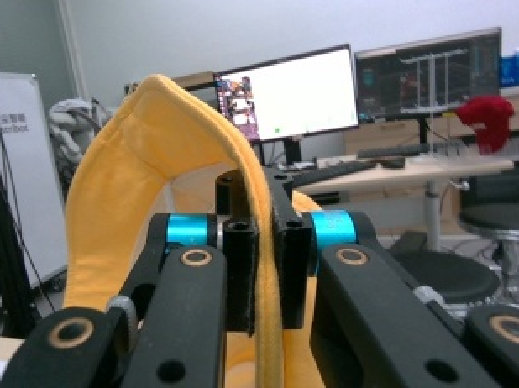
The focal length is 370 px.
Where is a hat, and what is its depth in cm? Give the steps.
Pixel: (486, 113)
Edge pixels: (477, 98), (505, 144)
Size in pixels = sqrt((505 - 477)^2 + (144 - 98)^2) = 54 px
True size: about 18.3 cm
Depth = focal length * true size / size in pixels = 370 * 18.3 / 54 = 125.4 cm
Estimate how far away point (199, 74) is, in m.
3.067
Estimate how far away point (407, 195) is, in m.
1.752
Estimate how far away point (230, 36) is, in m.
3.027
